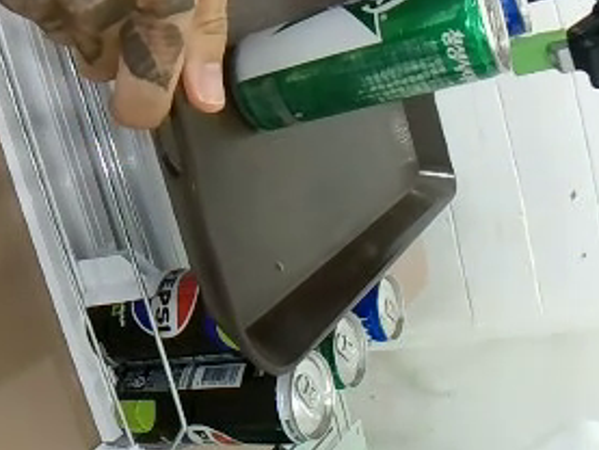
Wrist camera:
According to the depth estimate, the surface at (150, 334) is 0.448 meters from the camera.
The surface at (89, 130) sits 0.515 meters from the camera.
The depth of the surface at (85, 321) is 0.473 meters.
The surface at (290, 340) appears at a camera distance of 0.387 meters.
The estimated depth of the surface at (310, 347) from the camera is 0.388 meters.
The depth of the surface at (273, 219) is 0.415 meters.
